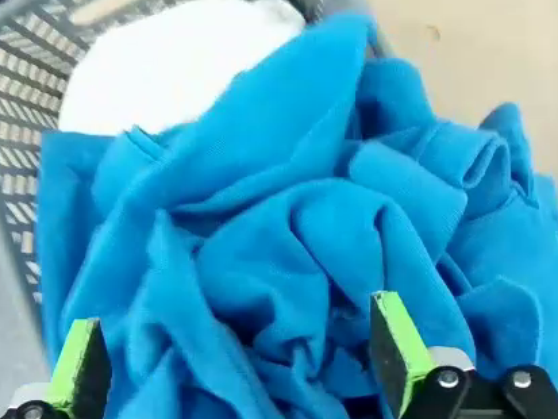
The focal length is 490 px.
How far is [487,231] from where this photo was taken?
0.663ft

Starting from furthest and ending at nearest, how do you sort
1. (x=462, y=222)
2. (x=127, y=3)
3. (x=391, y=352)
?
(x=127, y=3) > (x=462, y=222) > (x=391, y=352)

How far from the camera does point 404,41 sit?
0.34 metres

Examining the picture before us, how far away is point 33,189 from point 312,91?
0.19 m

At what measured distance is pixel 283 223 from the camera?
0.591 ft

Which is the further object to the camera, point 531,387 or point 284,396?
point 284,396

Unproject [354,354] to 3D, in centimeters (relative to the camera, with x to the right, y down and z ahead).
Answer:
(3.0, 5.7, 18.4)

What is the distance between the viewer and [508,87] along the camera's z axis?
0.33m

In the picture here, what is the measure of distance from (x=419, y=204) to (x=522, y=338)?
0.07 m

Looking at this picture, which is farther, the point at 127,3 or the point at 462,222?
the point at 127,3

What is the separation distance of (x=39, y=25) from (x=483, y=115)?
0.31 meters

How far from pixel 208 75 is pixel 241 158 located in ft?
0.39

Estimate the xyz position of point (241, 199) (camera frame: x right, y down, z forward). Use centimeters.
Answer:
(-1.5, -0.4, 18.9)

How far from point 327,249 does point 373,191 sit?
0.03m

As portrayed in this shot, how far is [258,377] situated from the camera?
0.17m

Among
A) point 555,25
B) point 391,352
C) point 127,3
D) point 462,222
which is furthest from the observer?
point 555,25

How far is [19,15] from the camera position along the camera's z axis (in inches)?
9.29

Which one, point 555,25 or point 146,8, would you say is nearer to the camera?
point 146,8

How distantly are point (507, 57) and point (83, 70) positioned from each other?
30.7cm

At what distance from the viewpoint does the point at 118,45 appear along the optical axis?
0.964 feet

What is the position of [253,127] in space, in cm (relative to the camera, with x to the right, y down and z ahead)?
(-1.0, -3.1, 18.3)

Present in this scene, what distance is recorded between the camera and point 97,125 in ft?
0.96

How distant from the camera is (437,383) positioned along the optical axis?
9.7 centimetres
